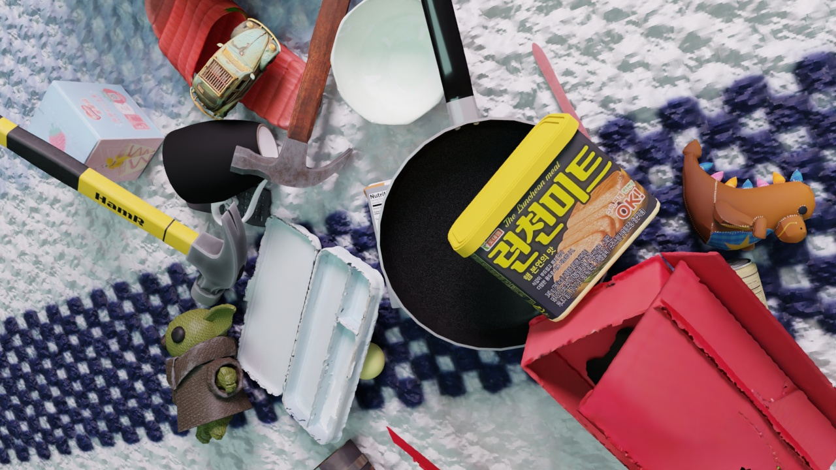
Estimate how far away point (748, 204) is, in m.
0.449
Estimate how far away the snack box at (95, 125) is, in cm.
70.6
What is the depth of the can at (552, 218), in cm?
47.3
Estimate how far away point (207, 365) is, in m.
0.663
